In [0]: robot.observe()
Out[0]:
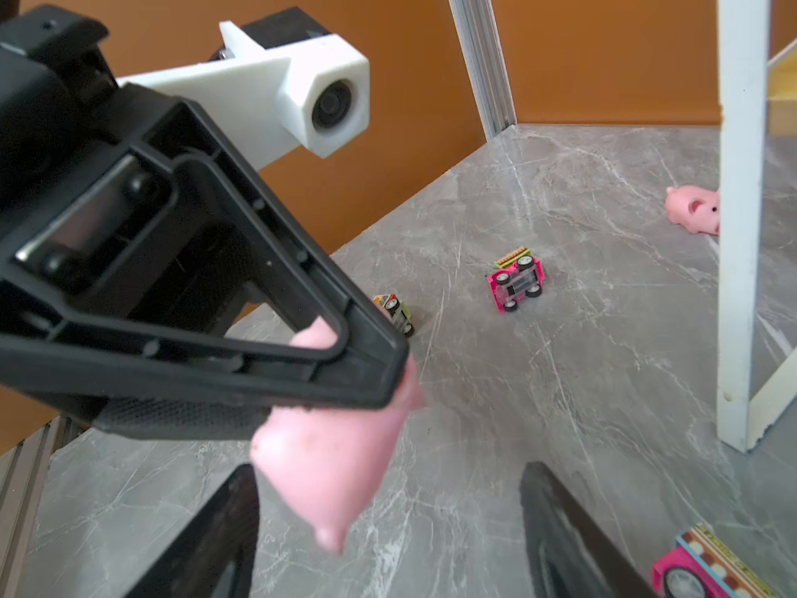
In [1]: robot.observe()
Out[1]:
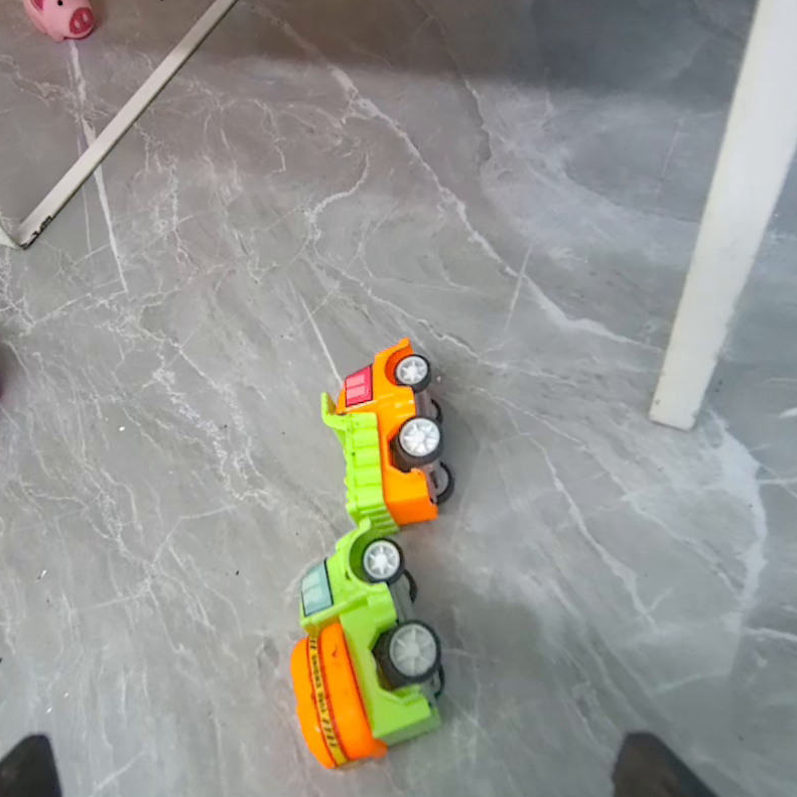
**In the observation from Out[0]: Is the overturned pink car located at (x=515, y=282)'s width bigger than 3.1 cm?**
yes

